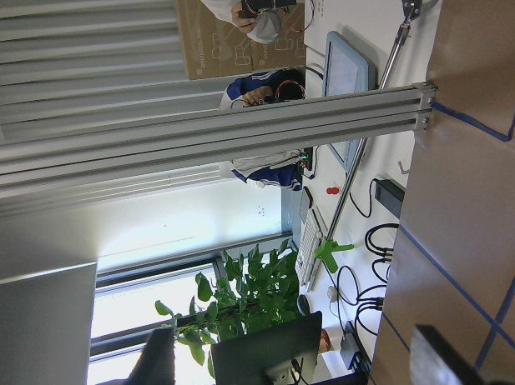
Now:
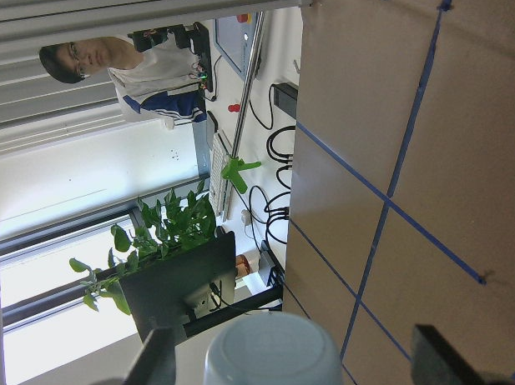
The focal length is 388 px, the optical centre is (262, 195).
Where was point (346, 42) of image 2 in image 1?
[459, 167]
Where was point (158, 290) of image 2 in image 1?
[243, 360]
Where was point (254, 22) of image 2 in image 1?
hidden
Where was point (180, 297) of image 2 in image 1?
[262, 369]
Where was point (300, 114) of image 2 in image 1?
[405, 218]
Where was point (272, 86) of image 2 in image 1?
[374, 180]
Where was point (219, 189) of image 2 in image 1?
[308, 261]
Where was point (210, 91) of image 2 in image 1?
[309, 169]
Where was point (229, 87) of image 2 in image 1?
[328, 170]
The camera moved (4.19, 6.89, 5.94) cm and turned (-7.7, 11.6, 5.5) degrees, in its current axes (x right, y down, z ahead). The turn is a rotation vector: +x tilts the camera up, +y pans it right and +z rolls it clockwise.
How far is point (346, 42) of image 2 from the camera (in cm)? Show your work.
In image 1: (459, 167)
Lens distortion: small
With the camera's turn undone = (459, 167) rotated by (7.7, -11.6, -5.5) degrees = (366, 104)
Shift in y = 104 - 42 = 62 px
Pixels from centre = 104 - 195 = -91 px
Depth = (focal length * move down - pixels from centre * move ahead) / shift = (388 * 6.89 - (-91) * 5.94) / 62 = (2673.32 - (-540.54)) / 62 = 3213.86 / 62 = 51.8 cm
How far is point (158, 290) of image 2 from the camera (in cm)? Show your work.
In image 1: (243, 360)
Lens distortion: small
With the camera's turn undone = (243, 360) rotated by (7.7, -11.6, -5.5) degrees = (179, 310)
Shift in x = 179 - 158 = 21 px
Pixels from centre = 179 - 262 = -83 px
Depth = (focal length * move right - pixels from centre * move ahead) / shift = (388 * 4.19 - (-83) * 5.94) / 21 = (1625.72 - (-493.02)) / 21 = 2118.74 / 21 = 100.9 cm
